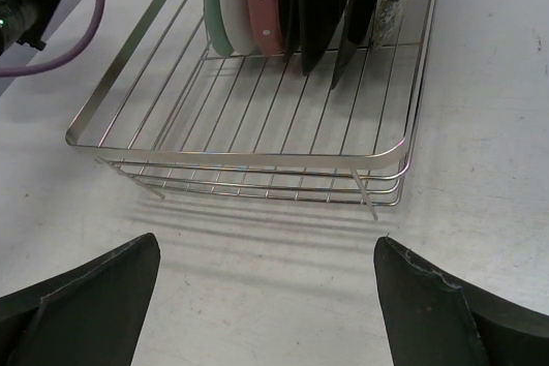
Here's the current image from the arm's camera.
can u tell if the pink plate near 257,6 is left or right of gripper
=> Left
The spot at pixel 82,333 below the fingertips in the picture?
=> Yes
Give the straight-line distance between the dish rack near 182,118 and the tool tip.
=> 397 mm
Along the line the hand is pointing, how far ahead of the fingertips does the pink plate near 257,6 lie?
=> 301 mm
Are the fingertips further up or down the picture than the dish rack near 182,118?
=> Down
